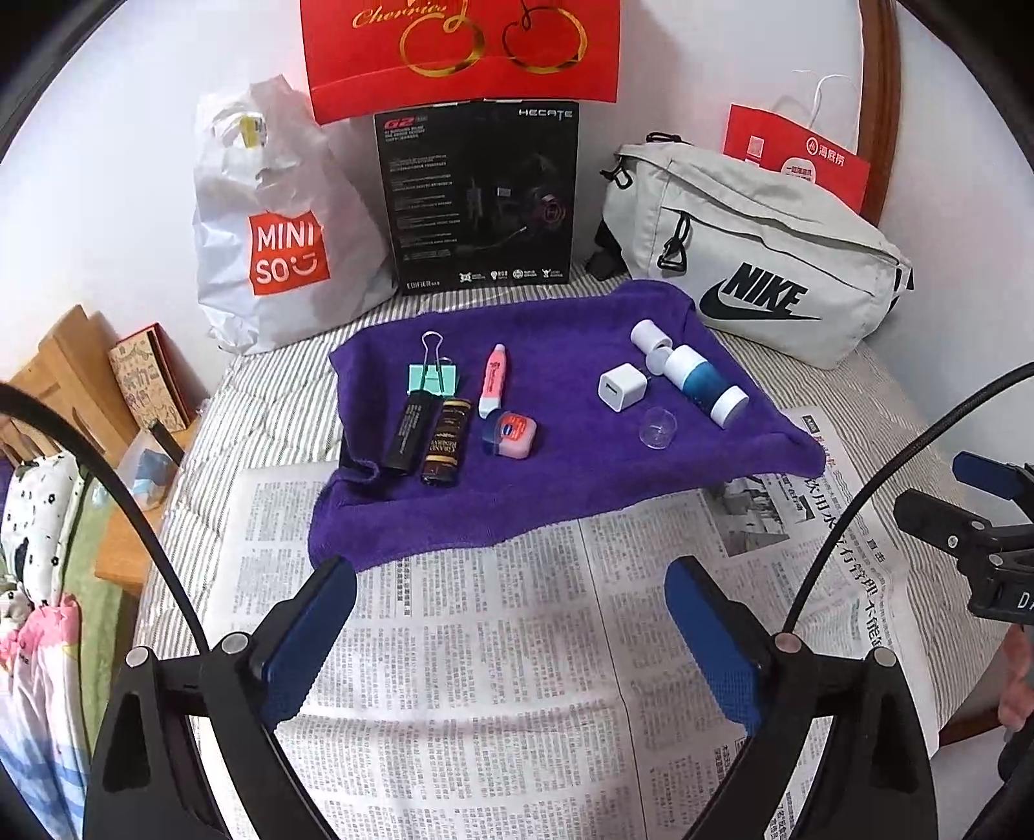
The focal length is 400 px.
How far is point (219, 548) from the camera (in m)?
0.246
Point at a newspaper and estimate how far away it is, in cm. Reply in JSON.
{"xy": [492, 647], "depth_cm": 20.8}
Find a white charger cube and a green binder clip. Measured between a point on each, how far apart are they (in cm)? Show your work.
White charger cube: at (622, 388), depth ≈ 29.9 cm
Green binder clip: at (435, 375), depth ≈ 32.8 cm
Gap across the image ≈ 15.2 cm
Depth gap = 32.8 - 29.9 = 2.9 cm
Total distance = √(gap across the image² + depth gap²) = √(15.2² + 2.9²) = 15.5 cm
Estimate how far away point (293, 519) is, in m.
0.261
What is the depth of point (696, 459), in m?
0.245
